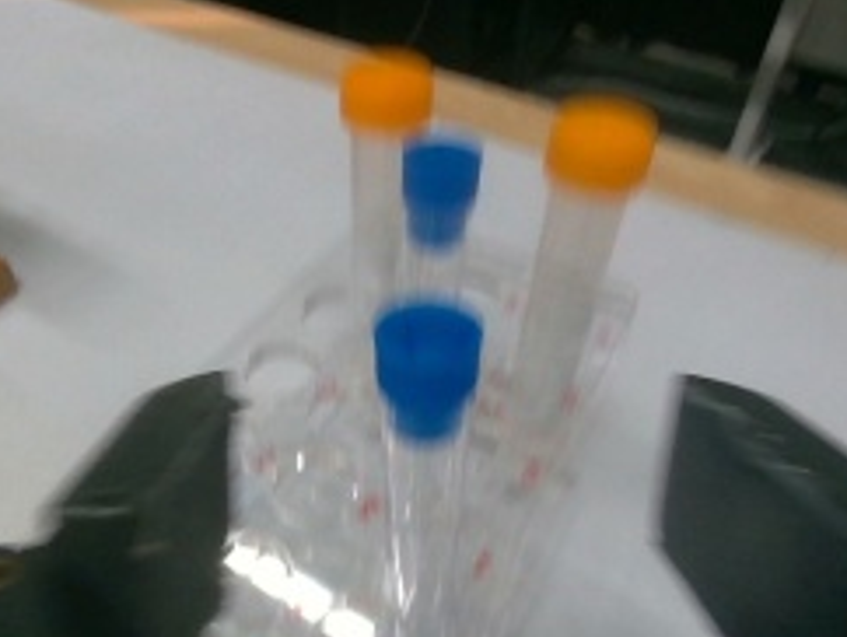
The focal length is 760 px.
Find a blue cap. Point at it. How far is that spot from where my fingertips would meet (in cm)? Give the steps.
Where the fingertips would meet: at (433, 432), depth ≈ 11.2 cm
Blue cap: at (428, 330), depth ≈ 11.2 cm
Forward = object depth - fingertip depth = 11.2 - 11.2 = 0.0 cm
Right of the fingertips ≈ -0.1 cm
Down from the fingertips ≈ -1.5 cm
Straight-line distance = √(forward² + right² + down²) = √(0.0² + (-0.1)² + (-1.5)²) = 1.5 cm
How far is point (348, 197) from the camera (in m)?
0.36
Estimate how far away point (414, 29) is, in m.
1.49
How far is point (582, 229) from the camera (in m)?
0.16
